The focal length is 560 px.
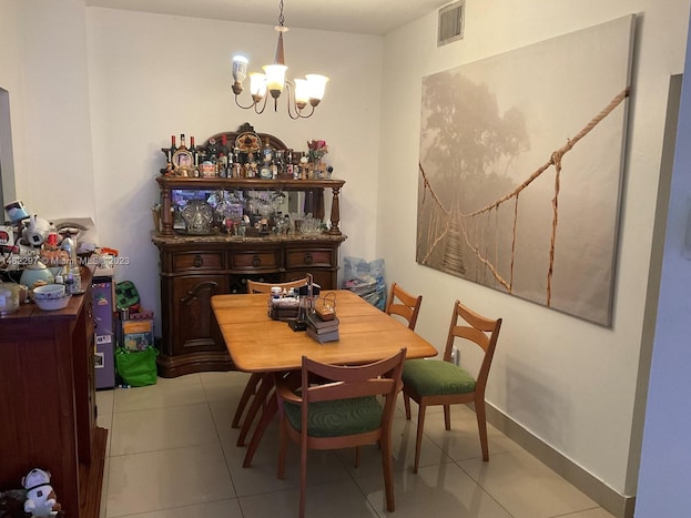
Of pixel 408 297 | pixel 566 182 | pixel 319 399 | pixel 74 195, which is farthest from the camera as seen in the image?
pixel 74 195

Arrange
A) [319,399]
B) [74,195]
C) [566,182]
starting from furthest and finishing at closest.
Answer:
[74,195], [566,182], [319,399]

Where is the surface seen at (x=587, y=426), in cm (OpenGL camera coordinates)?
(119, -83, -279)

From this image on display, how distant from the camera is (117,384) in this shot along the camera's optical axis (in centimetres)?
398

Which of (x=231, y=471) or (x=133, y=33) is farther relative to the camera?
(x=133, y=33)

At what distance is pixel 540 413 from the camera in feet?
10.2

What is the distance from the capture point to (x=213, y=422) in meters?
3.45

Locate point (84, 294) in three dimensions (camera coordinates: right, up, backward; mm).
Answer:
(-1077, -147, -2324)

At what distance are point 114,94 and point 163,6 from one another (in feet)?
2.43

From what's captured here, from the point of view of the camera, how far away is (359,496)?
8.88 ft

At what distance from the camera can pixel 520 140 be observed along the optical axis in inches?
123

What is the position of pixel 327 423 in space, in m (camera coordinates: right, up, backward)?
(-0.08, -0.72, -2.46)

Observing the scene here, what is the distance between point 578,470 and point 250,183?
9.44 ft

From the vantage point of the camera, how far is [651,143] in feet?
7.81

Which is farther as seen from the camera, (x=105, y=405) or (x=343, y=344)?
(x=105, y=405)

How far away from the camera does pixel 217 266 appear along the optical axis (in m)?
4.17

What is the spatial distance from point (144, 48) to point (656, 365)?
163 inches

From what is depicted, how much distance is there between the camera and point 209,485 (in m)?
2.76

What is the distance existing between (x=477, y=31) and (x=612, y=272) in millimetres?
1807

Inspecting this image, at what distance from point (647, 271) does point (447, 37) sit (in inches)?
86.1

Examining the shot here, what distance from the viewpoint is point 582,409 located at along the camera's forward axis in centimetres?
281

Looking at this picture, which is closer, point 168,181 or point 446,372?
point 446,372

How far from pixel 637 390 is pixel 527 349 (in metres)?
0.74
